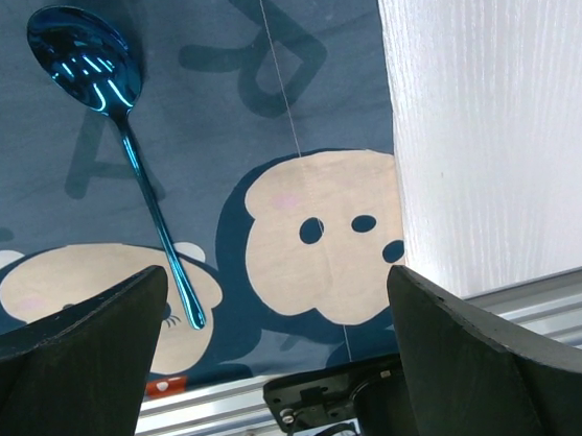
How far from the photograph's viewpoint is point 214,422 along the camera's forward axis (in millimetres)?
360

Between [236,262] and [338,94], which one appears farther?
[236,262]

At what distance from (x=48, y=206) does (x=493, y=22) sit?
0.801 feet

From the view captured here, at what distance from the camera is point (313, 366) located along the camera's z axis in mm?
325

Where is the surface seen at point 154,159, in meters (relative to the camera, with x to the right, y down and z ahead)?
(-0.071, -0.031, 0.211)

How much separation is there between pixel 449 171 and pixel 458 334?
0.534 ft

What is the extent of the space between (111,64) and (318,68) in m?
0.09

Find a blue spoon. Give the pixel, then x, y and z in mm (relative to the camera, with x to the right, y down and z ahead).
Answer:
(108, 87), at (-78, -56, 172)

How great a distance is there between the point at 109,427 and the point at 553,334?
359 mm

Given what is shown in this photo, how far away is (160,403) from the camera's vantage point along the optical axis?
336 millimetres

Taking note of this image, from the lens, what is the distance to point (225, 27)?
17.9cm

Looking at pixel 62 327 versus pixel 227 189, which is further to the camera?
pixel 227 189

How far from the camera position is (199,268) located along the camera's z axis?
25.6 cm

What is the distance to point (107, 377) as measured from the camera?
0.10 meters

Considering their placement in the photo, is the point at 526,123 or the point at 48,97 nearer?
the point at 48,97

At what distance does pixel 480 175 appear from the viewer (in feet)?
0.79

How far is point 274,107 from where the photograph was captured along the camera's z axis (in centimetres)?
20.2

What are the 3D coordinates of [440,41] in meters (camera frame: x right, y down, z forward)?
(0.071, -0.084, 0.193)
